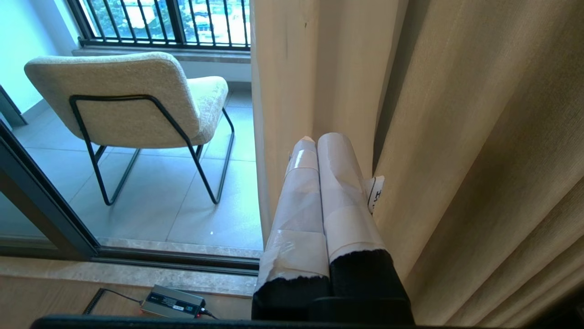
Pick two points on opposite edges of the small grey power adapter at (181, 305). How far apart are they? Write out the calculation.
Physical size ≈ 22.7 cm
Edges: (146, 297), (201, 311)
Size in pixels = √((201 - 146)² + (311 - 297)²) = 57 px
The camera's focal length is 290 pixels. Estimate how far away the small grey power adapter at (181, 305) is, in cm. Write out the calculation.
Depth = focal length × physical size / size in pixels = 290 × 22.7 / 57 = 115.5 cm
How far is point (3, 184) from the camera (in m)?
0.937
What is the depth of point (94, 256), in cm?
131.6
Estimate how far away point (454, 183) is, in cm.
44.1
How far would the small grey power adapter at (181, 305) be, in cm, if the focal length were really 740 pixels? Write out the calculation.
Depth = focal length × physical size / size in pixels = 740 × 22.7 / 57 = 294.7 cm
